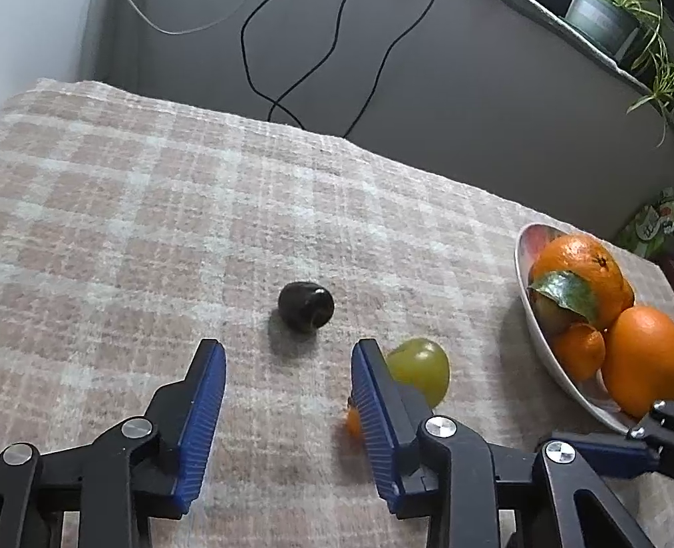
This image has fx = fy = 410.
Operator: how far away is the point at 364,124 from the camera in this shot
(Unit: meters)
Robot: about 0.597 meters
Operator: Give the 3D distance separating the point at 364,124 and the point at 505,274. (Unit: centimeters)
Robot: about 39.3 centimeters
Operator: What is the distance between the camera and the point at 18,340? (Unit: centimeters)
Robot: about 12.2 centimeters
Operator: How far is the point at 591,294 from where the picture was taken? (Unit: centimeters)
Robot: about 22.1 centimeters
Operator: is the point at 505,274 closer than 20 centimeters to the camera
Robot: no
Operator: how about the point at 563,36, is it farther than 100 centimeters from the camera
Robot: no
